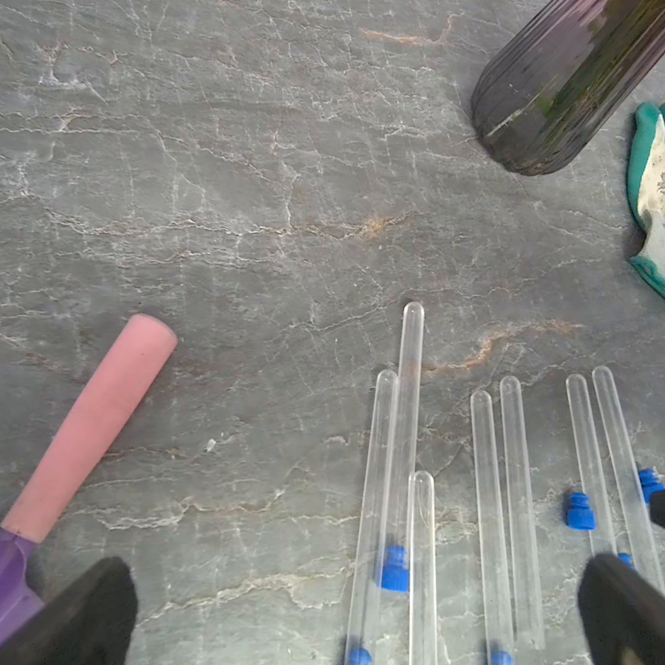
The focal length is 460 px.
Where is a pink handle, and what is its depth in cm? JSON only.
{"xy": [83, 446], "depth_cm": 20.3}
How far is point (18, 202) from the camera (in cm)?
24.3
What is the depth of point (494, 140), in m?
0.371
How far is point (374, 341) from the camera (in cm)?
29.1
